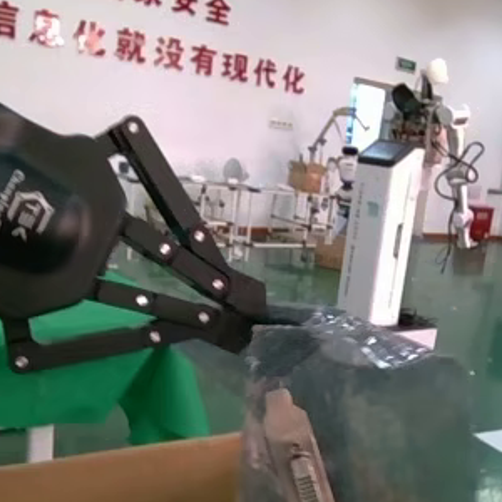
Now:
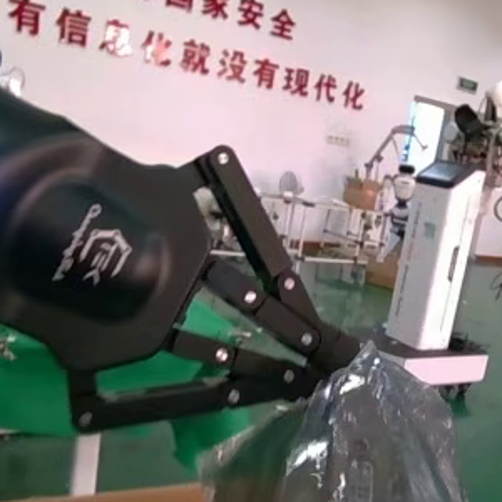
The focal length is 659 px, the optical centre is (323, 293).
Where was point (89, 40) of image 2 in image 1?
[18, 32]
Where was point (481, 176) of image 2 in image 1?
[420, 153]
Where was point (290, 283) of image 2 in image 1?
[199, 236]
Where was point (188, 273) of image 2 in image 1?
[107, 230]
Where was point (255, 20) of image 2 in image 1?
[189, 6]
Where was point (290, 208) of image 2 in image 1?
[236, 195]
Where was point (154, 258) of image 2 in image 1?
[76, 217]
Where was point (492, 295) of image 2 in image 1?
[438, 269]
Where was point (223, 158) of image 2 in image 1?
[133, 127]
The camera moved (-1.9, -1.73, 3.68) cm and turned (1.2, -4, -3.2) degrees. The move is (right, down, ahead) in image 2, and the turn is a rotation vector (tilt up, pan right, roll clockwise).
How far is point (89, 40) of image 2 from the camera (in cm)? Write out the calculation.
Match in image 1: (18, 32)
Lens distortion: small
With the camera's turn undone = (18, 32) rotated by (-1.2, 4, 3.2) degrees = (88, 40)
Parallax in x = 88 - 89 = -1 px, too small to triangulate
Estimated depth ~ 541.5 cm
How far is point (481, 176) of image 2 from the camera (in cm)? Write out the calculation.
Match in image 1: (420, 153)
Lens distortion: small
With the camera's turn undone = (420, 153) rotated by (-1.2, 4, 3.2) degrees = (474, 173)
Parallax in x = 474 - 481 = -7 px, too small to triangulate
Estimated depth ~ 317.8 cm
